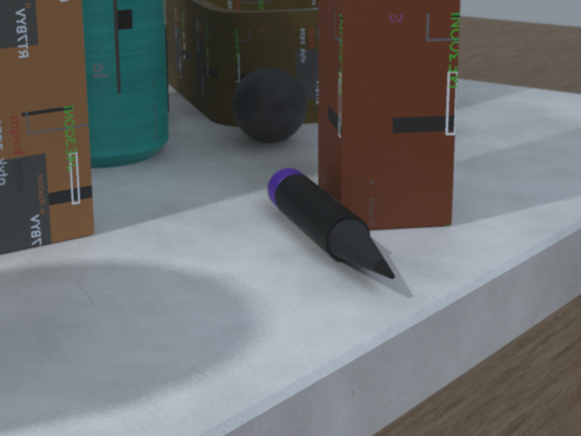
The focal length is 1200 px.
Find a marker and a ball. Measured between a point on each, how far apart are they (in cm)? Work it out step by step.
Marker: at (326, 221), depth ≈ 38.4 cm
Ball: at (269, 105), depth ≈ 51.8 cm
Difference across the image ≈ 5.4 cm
Depth difference = 51.8 - 38.4 = 13.4 cm
Total distance = sqrt(difference across the image^2 + depth difference^2) = sqrt(5.4^2 + 13.4^2) = 14.4 cm
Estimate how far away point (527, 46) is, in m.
4.690
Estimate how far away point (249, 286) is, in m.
0.364
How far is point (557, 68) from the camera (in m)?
4.240
